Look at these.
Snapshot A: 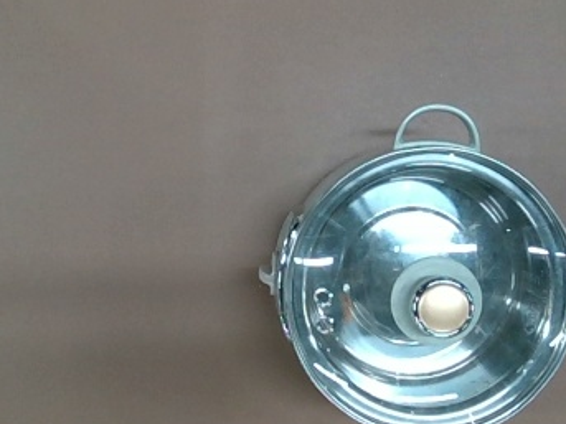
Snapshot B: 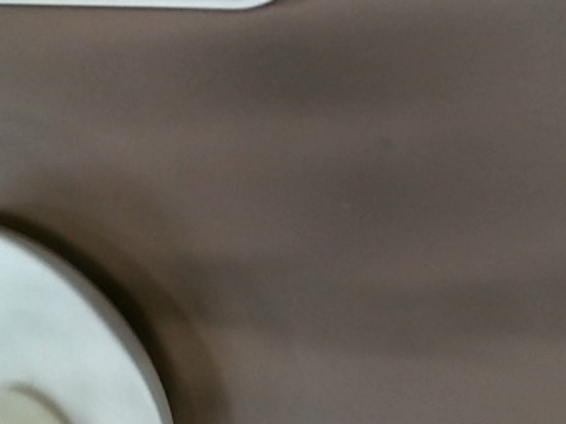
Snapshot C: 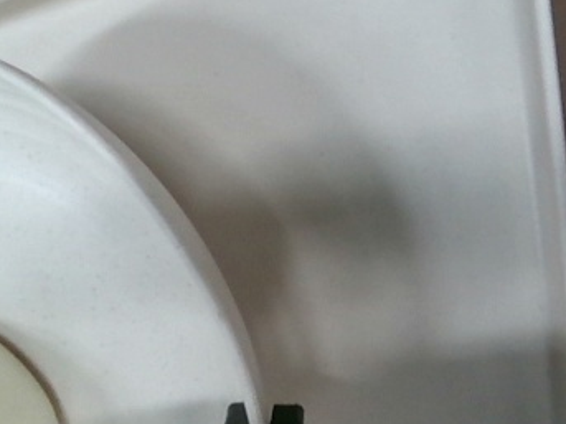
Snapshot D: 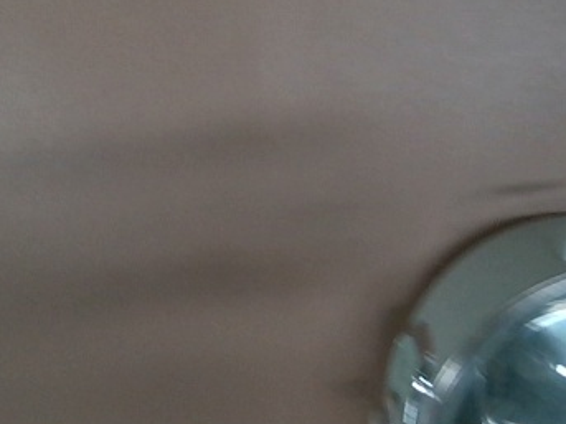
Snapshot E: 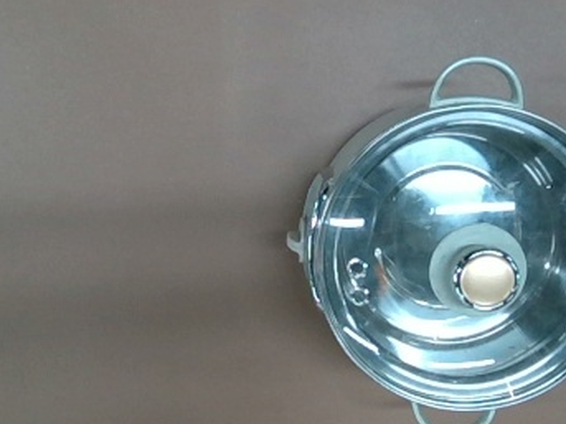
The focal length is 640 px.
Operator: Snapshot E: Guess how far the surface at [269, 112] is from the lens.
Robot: 60.9 centimetres
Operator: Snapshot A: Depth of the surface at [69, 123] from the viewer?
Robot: 65.6 centimetres
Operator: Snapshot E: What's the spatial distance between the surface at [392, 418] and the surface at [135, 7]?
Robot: 47.4 centimetres
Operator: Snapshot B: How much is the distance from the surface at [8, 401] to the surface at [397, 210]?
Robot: 21.5 centimetres
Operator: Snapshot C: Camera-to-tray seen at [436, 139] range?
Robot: 15.1 centimetres
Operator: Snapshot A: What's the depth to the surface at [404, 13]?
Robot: 63.4 centimetres
